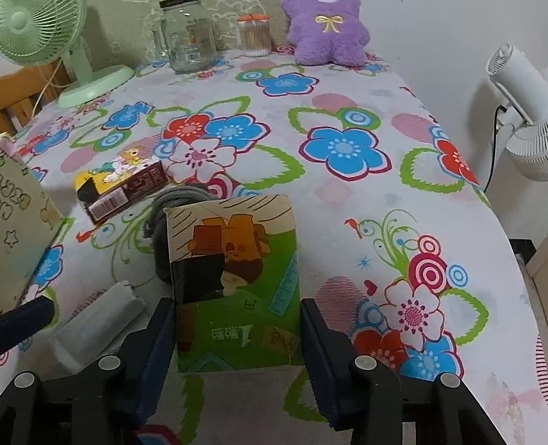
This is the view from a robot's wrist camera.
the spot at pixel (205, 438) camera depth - 0.108 m
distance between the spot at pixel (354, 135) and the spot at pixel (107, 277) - 0.245 m
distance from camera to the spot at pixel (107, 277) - 0.173 m
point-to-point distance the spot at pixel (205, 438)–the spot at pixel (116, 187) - 0.184 m
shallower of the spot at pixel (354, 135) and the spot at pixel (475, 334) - the spot at pixel (475, 334)
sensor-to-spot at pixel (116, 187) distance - 0.204 m
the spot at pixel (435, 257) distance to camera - 0.171 m
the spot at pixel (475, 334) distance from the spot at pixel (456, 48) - 0.649 m
